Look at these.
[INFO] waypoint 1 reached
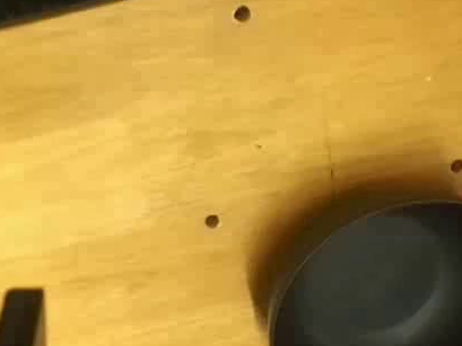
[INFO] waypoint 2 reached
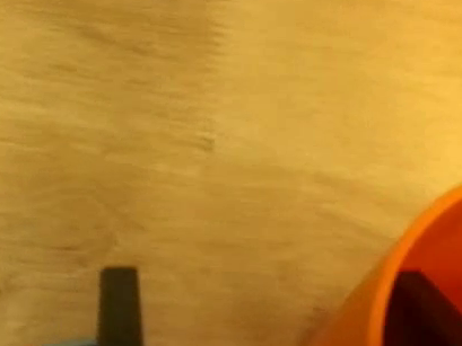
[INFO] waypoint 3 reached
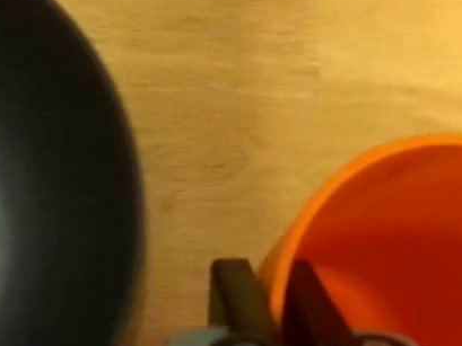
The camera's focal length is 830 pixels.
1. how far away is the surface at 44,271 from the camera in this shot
270 millimeters
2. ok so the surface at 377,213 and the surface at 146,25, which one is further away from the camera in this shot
The surface at 146,25
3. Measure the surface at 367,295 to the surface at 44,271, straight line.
106 millimeters
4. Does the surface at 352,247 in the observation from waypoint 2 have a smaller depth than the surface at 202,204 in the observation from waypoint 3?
Yes
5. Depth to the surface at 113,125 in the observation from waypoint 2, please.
246 millimeters
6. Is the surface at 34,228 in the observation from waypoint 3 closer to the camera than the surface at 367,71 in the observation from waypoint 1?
Yes
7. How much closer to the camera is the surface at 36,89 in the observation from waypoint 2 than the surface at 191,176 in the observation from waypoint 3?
54 millimeters
